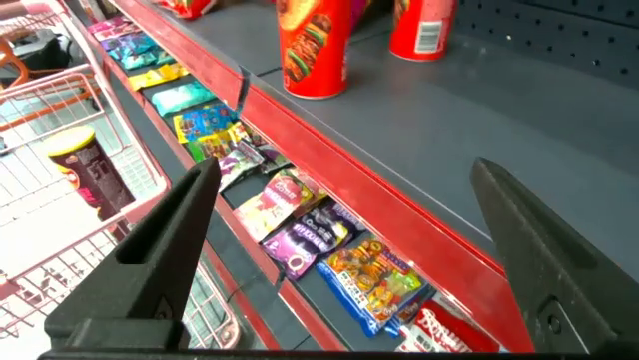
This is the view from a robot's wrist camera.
Please verify whether the lens is less than 21cm from the spot at pixel (555, 240). Write 1 for yes and 0 for no.
Answer: 1
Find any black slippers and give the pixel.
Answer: I can't spot any black slippers.
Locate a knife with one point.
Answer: This photo doesn't show any knife.
